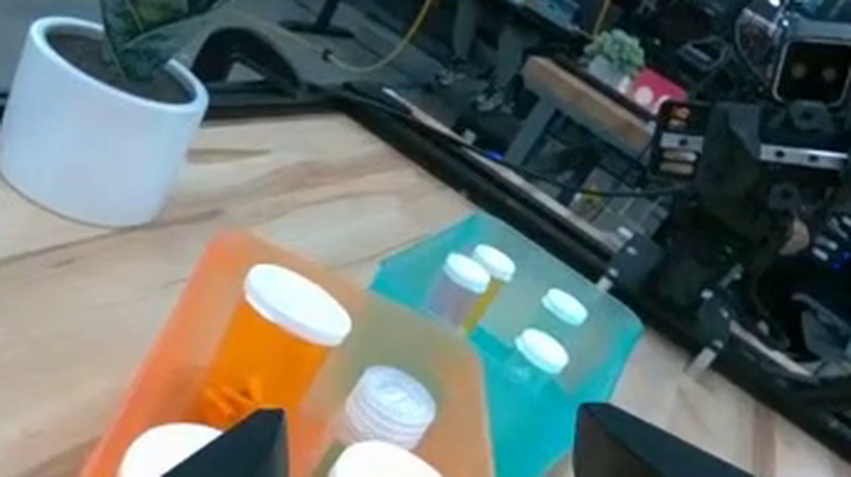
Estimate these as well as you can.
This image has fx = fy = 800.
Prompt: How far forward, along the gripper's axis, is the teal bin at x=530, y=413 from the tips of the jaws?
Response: About 24 cm, forward only.

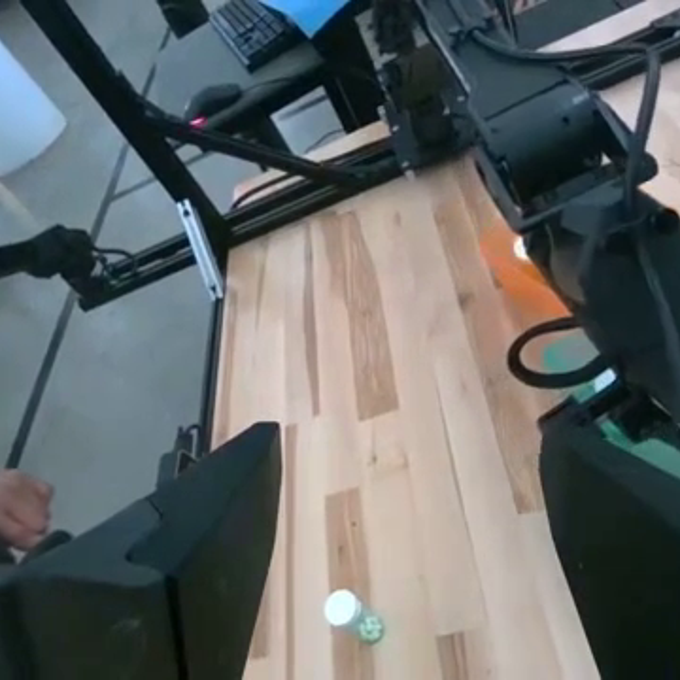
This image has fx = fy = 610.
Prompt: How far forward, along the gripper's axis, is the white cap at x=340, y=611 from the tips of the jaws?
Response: About 26 cm, forward only.

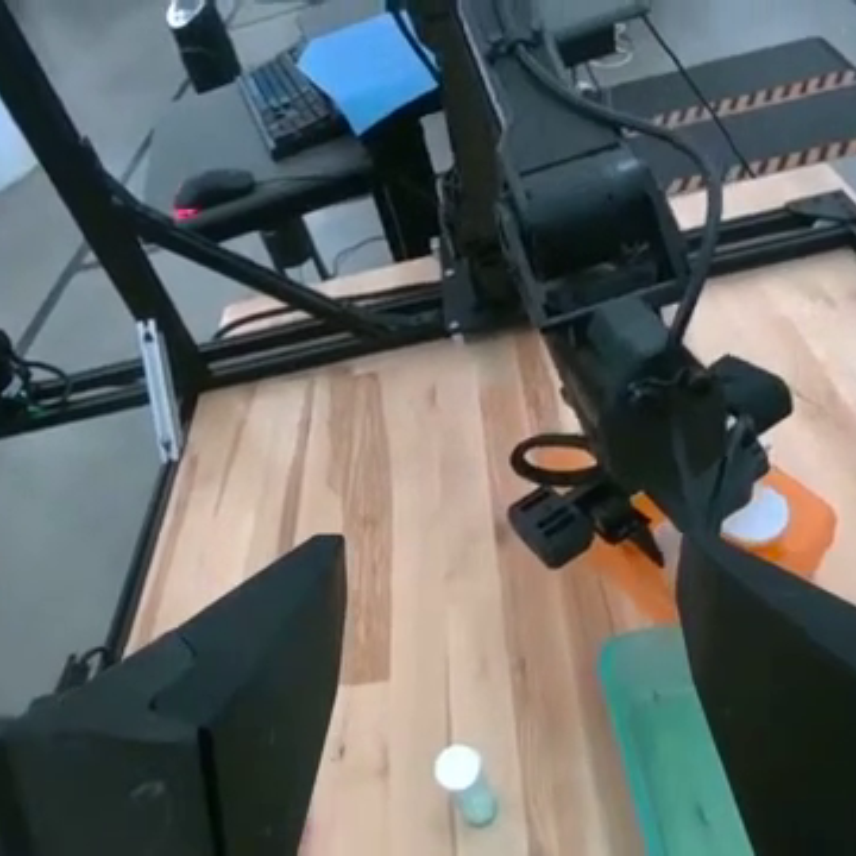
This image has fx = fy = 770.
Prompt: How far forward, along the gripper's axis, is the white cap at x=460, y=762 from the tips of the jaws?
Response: About 25 cm, forward only.

